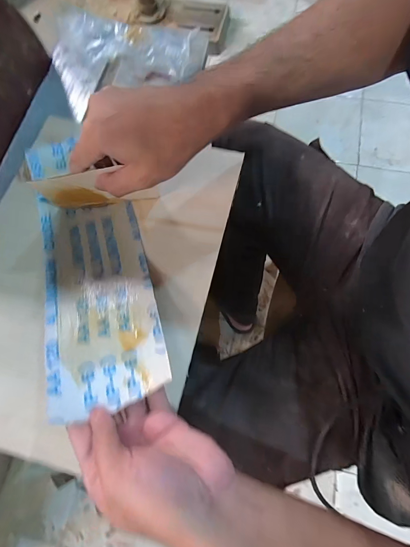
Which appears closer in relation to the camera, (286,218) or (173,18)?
(286,218)

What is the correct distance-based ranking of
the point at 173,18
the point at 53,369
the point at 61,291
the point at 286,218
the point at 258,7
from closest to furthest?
1. the point at 53,369
2. the point at 61,291
3. the point at 286,218
4. the point at 173,18
5. the point at 258,7

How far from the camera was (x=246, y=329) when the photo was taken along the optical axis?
28.82 inches

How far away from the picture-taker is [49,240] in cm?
30.4

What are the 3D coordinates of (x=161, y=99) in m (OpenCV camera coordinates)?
(-0.032, -0.127, 0.207)

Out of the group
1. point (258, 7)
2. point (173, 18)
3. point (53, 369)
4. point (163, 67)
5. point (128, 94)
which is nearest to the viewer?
point (128, 94)

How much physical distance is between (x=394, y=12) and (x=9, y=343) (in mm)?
439

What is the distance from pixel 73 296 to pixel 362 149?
41.35 inches

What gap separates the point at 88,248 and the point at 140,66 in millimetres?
265

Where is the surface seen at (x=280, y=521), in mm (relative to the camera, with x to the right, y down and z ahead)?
(49, 160, 183)

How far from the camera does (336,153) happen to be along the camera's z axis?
0.980m

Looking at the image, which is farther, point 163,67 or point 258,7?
point 258,7

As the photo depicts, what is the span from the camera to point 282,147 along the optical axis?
1.514ft

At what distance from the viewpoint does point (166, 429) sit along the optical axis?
21.5 cm

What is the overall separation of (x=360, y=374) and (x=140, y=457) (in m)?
0.261

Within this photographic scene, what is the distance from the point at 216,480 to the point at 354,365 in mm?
226

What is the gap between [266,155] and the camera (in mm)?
460

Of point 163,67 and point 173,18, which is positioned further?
point 173,18

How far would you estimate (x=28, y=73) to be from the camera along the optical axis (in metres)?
0.357

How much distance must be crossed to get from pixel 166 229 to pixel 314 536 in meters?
0.273

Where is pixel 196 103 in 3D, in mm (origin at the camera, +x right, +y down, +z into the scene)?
(-7, -124, 209)

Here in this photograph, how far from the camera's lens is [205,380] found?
1.198 ft

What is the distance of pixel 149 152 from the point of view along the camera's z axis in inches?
8.45
